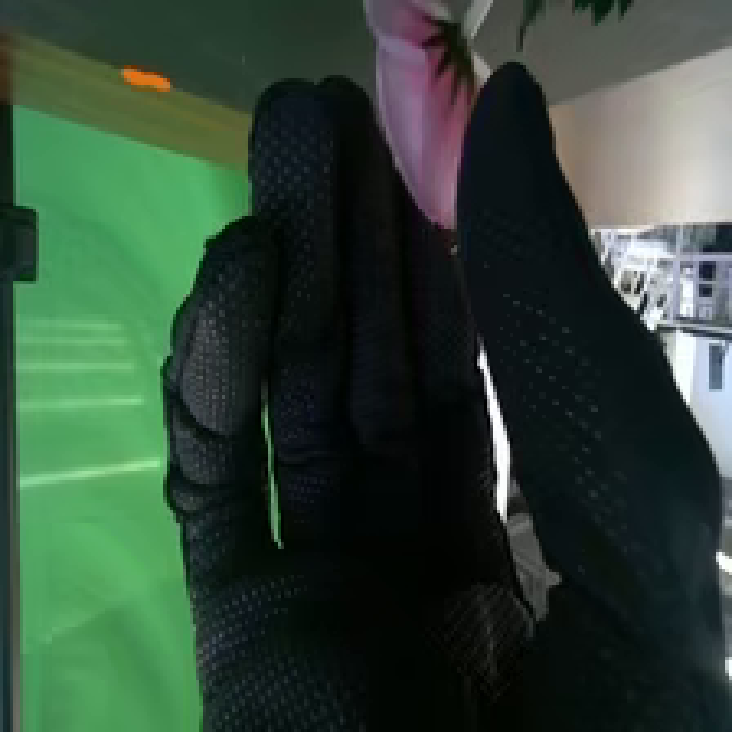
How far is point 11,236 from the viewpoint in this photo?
264 millimetres

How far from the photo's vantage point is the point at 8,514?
0.275 m

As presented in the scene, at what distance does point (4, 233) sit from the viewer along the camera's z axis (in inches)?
10.27

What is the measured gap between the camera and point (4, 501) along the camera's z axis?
0.272 metres

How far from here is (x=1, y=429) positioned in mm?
270

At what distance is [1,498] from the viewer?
0.271 metres

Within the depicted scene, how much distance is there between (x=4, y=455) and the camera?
272 mm
